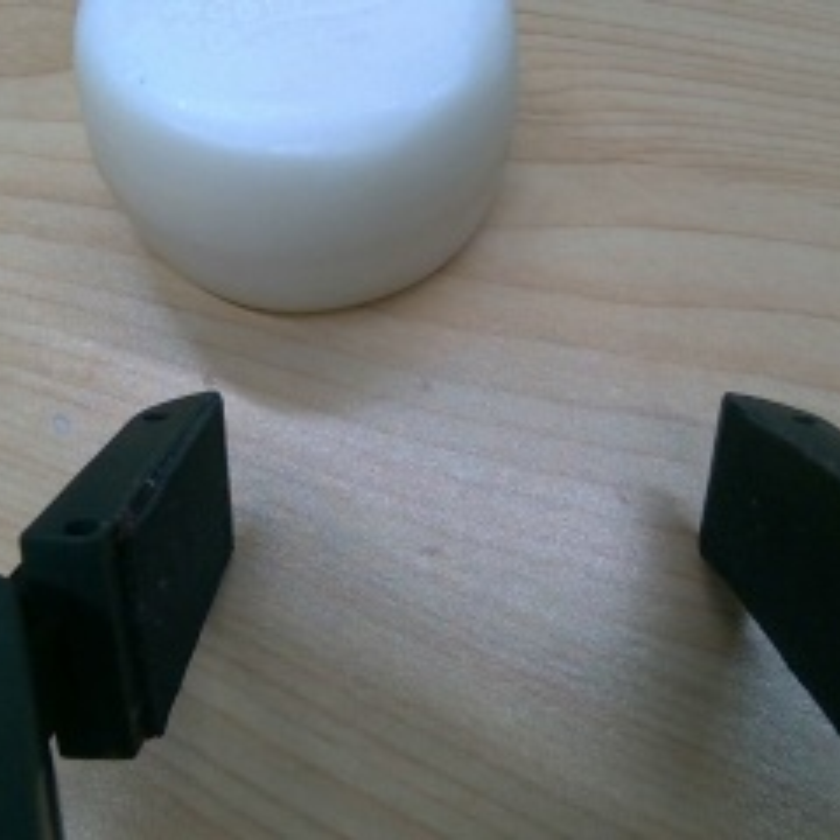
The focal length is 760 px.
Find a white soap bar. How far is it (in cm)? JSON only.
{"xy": [299, 120], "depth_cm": 9.5}
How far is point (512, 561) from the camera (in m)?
0.105
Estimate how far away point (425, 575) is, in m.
0.104
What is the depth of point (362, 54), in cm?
9.9
